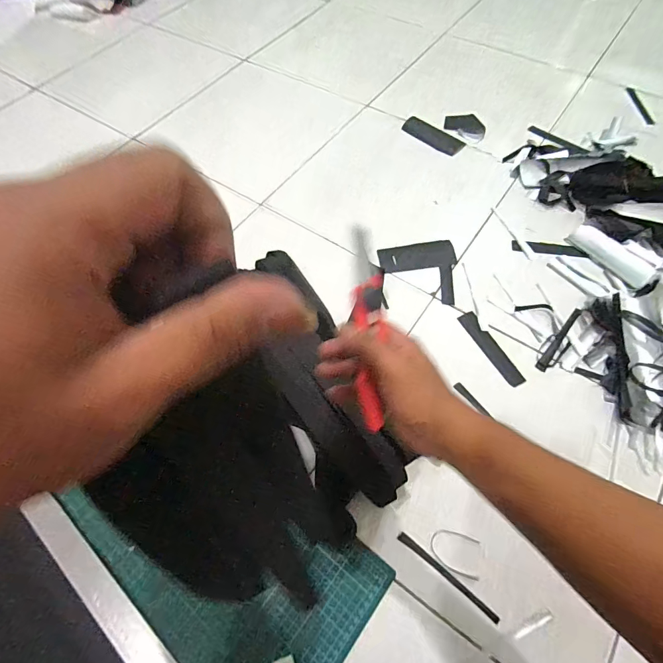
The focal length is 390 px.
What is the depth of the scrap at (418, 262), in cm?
71.1
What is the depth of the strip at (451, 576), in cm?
48.6
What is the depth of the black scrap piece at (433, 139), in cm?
87.8
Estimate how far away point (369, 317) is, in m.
0.34
